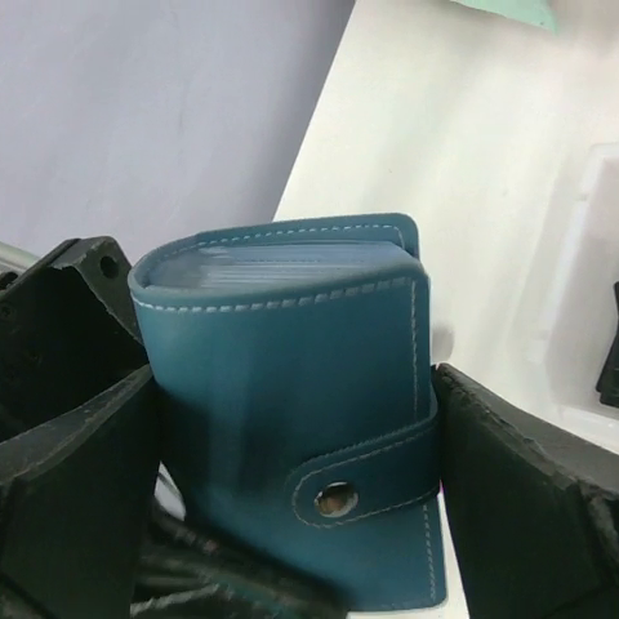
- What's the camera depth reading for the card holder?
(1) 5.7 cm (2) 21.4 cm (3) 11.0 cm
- (3) 11.0 cm
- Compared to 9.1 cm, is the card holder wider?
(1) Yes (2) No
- (2) No
